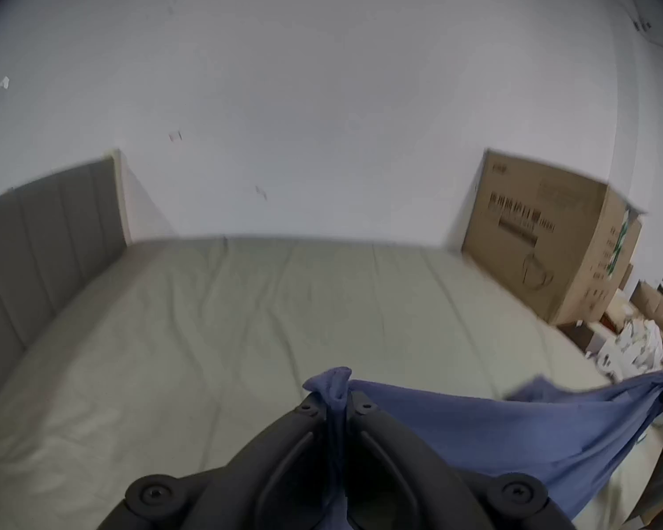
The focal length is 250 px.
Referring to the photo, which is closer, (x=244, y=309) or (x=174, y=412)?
(x=174, y=412)

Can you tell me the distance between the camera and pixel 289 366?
42.0 cm

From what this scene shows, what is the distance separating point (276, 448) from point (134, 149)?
1128 millimetres

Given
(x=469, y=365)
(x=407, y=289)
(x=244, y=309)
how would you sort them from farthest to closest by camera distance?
(x=407, y=289)
(x=244, y=309)
(x=469, y=365)

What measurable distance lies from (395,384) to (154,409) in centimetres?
41.7

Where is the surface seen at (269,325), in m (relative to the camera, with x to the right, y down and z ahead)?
(-0.135, 0.128, 0.519)

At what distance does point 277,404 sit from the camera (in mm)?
344

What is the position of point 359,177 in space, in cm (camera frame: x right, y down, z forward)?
(10.7, -34.4, 94.1)

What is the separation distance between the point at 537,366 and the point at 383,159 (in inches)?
34.07

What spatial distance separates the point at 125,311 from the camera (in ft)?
1.618

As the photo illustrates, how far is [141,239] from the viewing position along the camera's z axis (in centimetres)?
87.1

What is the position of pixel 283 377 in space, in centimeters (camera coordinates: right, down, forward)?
(-8.4, 19.1, 39.7)

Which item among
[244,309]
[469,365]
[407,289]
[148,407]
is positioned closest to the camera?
[148,407]

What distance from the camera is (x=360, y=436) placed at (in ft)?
0.239

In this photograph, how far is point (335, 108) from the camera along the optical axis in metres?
0.813

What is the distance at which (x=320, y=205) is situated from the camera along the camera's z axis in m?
0.966

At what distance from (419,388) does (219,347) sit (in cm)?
38.5

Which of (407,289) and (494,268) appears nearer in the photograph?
(407,289)

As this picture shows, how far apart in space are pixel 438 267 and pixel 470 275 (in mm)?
137

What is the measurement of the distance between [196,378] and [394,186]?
936 mm

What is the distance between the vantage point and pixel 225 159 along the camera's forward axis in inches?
32.73

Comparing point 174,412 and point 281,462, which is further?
point 174,412

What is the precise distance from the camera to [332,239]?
3.383 ft
